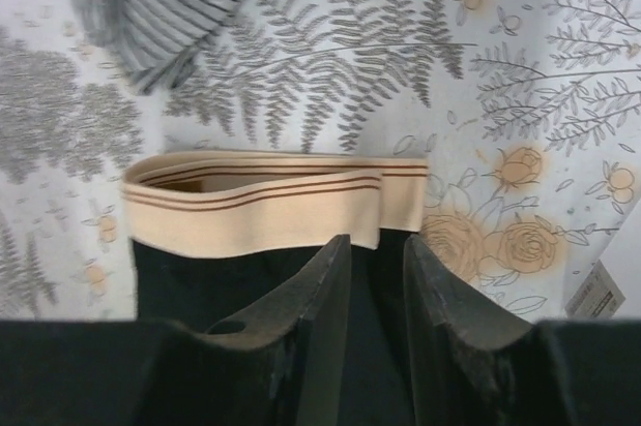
A straight line from the barcode tag at (598, 299) to the beige waistband at (216, 203) would be 173 mm long.
The distance from the camera to the beige waistband at (216, 203) is 206 mm.
Taking its longest dimension, the beige waistband at (216, 203) measures about 140 mm.
The beige waistband at (216, 203) has a width of 48 mm.
